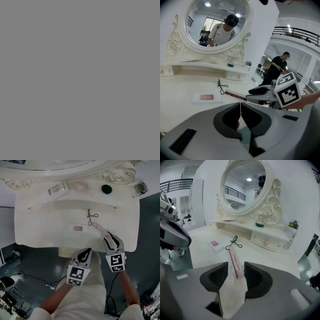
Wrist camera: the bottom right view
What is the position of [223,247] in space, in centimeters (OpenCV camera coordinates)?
(-7.9, 3.7, 21.3)

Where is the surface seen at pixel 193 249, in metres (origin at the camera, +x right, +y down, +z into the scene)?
(-0.245, 0.053, 0.182)

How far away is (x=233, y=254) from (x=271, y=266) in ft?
0.502

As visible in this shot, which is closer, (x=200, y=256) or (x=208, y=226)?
(x=200, y=256)

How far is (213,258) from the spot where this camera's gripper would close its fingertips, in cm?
10.5

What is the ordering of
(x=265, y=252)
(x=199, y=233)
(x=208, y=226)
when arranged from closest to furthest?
1. (x=265, y=252)
2. (x=199, y=233)
3. (x=208, y=226)

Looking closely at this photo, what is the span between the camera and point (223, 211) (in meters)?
0.458

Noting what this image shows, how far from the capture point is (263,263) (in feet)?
0.532

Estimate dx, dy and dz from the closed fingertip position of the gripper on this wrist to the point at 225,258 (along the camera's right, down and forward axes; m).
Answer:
(-0.039, 0.021, 0.067)

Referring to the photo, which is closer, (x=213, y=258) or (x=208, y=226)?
(x=213, y=258)

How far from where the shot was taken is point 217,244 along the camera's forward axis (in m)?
0.222

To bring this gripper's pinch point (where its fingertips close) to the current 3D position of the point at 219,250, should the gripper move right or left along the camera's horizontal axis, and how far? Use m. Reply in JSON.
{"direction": "left", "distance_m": 0.075}

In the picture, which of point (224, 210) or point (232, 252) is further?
point (224, 210)

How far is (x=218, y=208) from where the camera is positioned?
0.467 metres

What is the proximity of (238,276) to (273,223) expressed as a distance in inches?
12.83

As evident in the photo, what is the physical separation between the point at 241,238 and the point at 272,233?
7.41 inches

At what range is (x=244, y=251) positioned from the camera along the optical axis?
0.701 ft

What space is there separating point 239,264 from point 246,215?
1.101ft

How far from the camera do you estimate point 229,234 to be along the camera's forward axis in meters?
0.355

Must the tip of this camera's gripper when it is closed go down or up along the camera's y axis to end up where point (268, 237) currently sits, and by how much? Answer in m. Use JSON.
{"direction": "up", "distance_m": 0.062}

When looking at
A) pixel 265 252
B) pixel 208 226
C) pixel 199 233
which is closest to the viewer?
pixel 265 252

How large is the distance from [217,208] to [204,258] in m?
0.574

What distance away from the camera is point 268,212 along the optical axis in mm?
233

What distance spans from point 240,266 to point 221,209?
1.879 feet

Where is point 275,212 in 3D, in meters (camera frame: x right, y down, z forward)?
(0.211, -0.160, 0.222)

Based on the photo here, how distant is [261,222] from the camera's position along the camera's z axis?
0.980 feet

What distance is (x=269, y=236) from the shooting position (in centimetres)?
19.7
